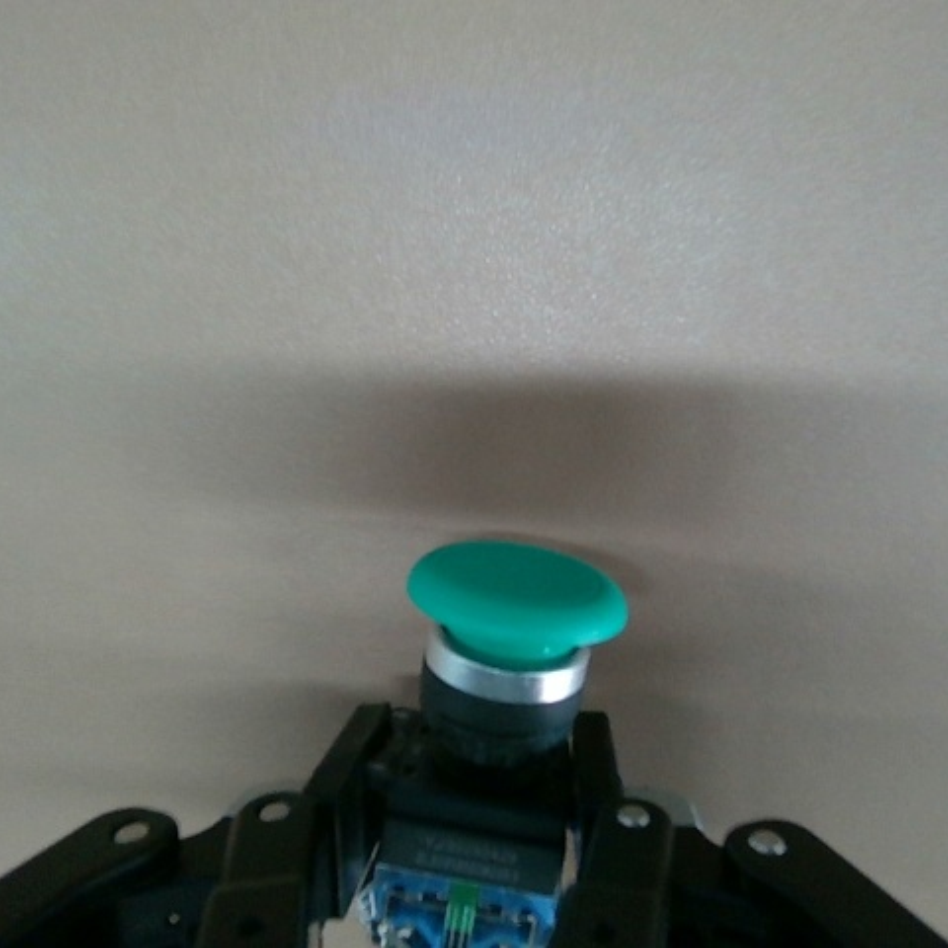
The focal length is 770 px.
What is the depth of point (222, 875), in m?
0.10
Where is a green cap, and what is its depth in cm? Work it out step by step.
Position in the image: (518, 603)
Edge pixels: (417, 605), (625, 605)
Apparent span = 625 - 417 = 208 px
Physical span ≈ 3.7 cm
Depth = focal length × physical span / apparent span = 770 × 3.7 / 208 = 13.7 cm
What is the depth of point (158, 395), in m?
0.17
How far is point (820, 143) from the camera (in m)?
0.15
